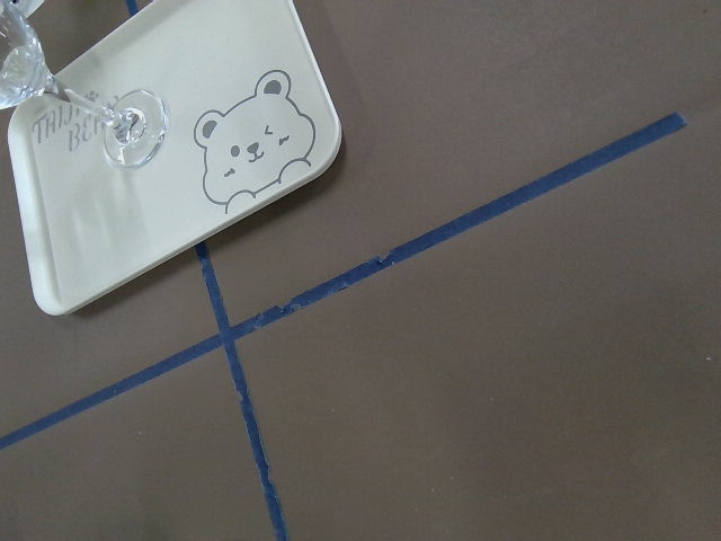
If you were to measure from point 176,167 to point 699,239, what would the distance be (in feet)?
1.22

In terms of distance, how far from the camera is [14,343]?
18.55 inches

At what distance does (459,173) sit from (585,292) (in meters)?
0.11

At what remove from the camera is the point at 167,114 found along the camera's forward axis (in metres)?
0.44

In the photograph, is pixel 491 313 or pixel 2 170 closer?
pixel 491 313

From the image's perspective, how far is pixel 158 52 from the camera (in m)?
0.45

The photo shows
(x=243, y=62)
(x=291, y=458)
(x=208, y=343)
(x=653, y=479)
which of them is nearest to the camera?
(x=653, y=479)

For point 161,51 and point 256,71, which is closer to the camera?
point 256,71

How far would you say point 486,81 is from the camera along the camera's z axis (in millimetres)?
340

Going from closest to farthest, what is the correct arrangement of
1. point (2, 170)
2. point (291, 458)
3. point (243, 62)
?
point (291, 458) → point (243, 62) → point (2, 170)

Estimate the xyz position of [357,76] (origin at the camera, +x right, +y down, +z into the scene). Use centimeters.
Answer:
(-0.3, -13.9, 37.7)

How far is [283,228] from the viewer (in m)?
0.38

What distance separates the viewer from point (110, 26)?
48.4 centimetres

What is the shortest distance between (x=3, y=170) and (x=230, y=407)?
0.35m

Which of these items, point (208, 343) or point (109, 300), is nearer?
point (208, 343)

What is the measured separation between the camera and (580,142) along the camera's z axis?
12.28 inches

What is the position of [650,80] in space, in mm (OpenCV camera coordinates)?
(168, -110, 302)

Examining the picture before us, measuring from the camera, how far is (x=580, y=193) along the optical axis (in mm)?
308

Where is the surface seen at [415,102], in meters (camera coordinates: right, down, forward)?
(0.036, -0.114, 0.356)

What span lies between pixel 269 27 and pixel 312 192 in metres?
0.14

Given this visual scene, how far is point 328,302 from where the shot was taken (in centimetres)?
35.8

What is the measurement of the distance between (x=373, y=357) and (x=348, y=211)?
10.2 cm

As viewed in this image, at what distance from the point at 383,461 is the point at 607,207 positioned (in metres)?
0.20
